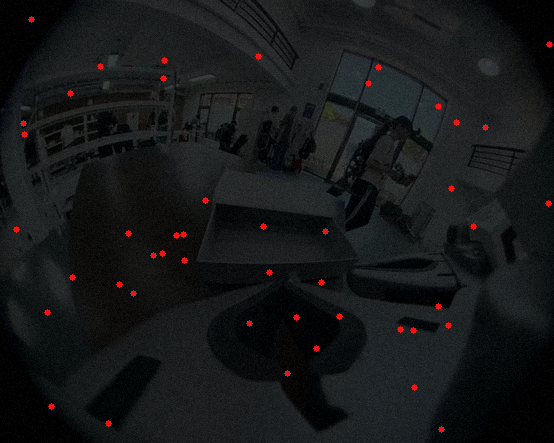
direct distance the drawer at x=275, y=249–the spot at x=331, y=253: 12 cm
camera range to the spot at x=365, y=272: 11 cm
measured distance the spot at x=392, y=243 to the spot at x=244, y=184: 330 cm
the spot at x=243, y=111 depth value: 356 cm
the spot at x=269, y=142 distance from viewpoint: 342 cm
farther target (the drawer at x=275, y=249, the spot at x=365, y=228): The spot at x=365, y=228
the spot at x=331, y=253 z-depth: 26 cm
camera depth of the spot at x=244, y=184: 26 cm
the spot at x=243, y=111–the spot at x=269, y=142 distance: 169 cm
